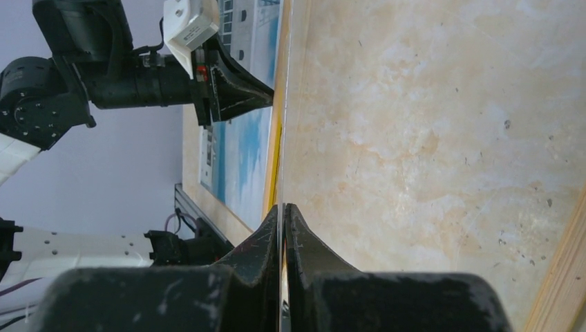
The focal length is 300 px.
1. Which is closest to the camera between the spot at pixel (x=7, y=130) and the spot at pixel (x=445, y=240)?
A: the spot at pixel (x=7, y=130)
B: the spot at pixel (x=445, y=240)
B
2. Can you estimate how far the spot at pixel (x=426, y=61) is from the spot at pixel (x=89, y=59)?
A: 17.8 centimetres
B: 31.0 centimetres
B
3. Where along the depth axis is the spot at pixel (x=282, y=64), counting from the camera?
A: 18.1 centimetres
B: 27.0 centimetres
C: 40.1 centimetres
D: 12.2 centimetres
C
